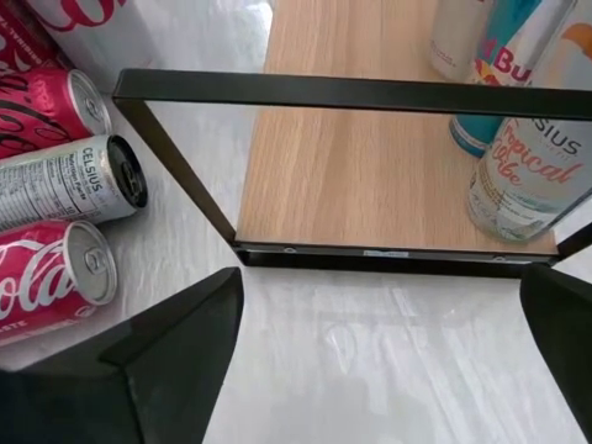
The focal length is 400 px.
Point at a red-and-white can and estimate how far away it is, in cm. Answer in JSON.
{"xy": [35, 275], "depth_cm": 21.3}
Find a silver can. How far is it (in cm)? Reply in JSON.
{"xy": [98, 30], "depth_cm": 28.3}
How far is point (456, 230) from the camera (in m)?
0.245
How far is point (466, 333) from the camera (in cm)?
26.5
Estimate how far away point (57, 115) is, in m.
0.267
